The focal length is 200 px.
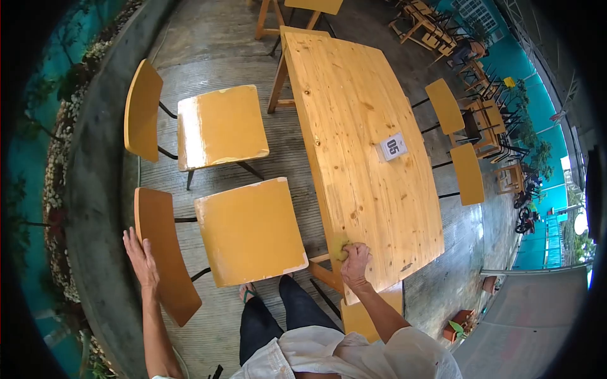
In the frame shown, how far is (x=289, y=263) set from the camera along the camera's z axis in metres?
0.826

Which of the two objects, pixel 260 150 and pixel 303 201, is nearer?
pixel 260 150

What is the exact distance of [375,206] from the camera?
25.88 inches

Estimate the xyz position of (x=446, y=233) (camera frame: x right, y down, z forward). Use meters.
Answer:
(1.683, 0.463, 1.819)

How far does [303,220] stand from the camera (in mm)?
1364

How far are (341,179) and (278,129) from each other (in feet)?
3.215

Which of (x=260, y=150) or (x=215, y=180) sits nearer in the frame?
(x=260, y=150)

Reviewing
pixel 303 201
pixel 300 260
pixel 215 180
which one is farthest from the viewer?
pixel 303 201

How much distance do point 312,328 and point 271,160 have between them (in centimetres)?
108.6

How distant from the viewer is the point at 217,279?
729 millimetres

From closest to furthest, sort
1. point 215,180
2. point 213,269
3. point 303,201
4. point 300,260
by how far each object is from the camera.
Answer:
1. point 213,269
2. point 300,260
3. point 215,180
4. point 303,201

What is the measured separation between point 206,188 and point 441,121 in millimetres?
1686

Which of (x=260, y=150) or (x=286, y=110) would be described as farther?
(x=286, y=110)

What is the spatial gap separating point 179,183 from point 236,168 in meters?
0.422

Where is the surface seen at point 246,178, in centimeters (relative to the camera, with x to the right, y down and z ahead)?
(-37.9, -9.7, 121.8)

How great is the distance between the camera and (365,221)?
635 millimetres

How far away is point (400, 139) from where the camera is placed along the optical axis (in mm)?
605

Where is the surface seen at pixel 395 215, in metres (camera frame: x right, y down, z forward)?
(0.346, 0.082, 0.683)

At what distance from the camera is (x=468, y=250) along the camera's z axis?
6.604ft

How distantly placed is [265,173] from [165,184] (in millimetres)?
712

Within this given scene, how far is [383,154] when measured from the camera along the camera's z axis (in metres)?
0.701

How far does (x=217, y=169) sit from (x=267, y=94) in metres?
0.736

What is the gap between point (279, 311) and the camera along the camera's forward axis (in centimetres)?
117.5
